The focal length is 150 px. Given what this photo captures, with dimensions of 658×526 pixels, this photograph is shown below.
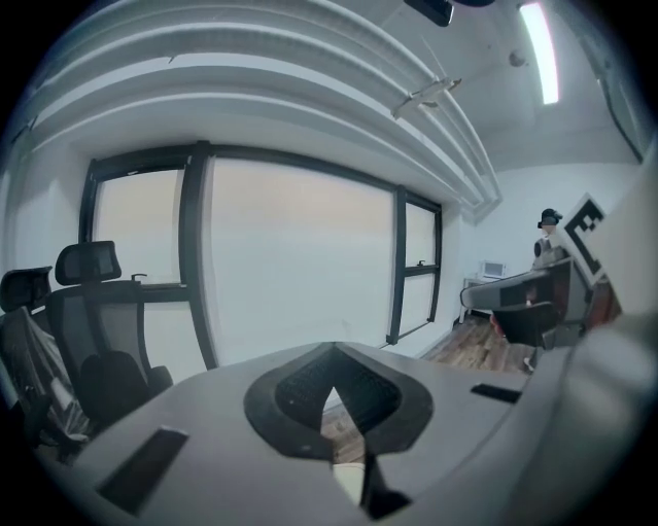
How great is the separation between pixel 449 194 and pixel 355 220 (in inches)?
49.30

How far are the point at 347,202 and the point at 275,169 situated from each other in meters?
0.616

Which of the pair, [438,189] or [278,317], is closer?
[278,317]

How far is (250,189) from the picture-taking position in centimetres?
91.2

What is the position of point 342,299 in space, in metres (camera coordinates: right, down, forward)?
(0.113, 0.305, 1.289)

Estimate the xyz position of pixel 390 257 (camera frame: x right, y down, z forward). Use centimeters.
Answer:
(62.9, -5.3, 152.1)

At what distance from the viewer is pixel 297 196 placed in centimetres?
105.5

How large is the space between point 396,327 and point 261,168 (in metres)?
1.933

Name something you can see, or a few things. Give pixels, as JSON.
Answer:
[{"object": "bin", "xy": [349, 484]}]

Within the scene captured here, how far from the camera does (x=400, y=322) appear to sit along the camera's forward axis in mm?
1566

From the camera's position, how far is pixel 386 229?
1467 mm

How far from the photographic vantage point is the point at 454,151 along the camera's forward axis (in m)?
0.962

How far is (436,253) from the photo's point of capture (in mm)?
1910

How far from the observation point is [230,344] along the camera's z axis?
2.968 ft

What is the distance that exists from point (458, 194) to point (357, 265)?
177.5 centimetres

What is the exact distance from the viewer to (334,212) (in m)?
1.196

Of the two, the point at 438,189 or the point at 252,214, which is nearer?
the point at 252,214

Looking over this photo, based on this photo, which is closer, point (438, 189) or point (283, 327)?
point (283, 327)
